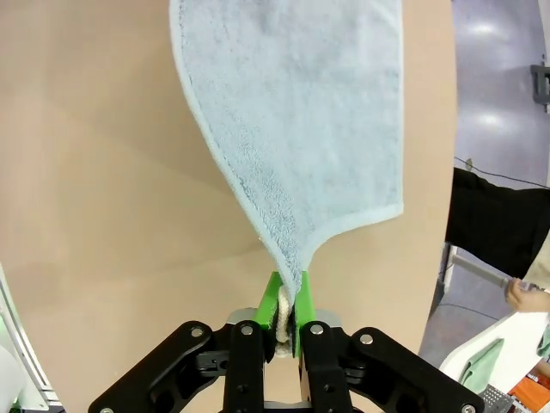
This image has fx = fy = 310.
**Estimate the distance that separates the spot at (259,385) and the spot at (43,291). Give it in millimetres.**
Roughly 306 millimetres.

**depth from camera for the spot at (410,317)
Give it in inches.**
18.1 inches or so.

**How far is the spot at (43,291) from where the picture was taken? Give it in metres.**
It's 0.258 metres away.

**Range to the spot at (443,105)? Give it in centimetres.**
That's 37.8 centimetres.

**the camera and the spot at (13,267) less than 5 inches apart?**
no

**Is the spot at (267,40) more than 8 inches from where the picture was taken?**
yes

